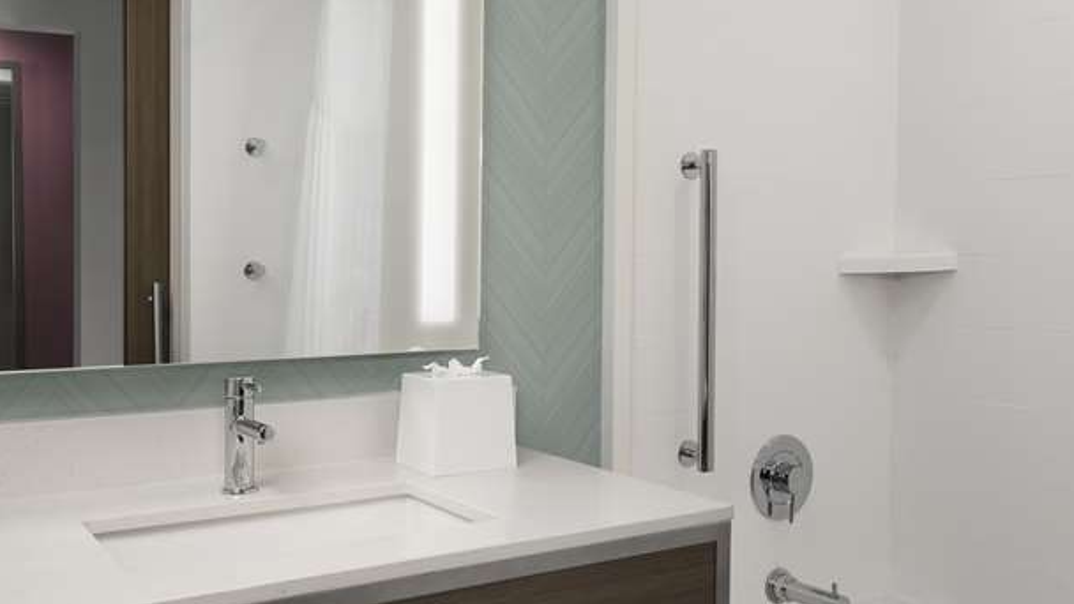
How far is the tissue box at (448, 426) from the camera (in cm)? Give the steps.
Opposite edges: (397, 418), (515, 418)
Real size ≈ 18.1 cm
Apparent size = 515 − 397 = 118 px
Focal length ≈ 1100 px
Distance = focal length × real size / apparent size = 1100 × 18.1 / 118 = 168.7 cm
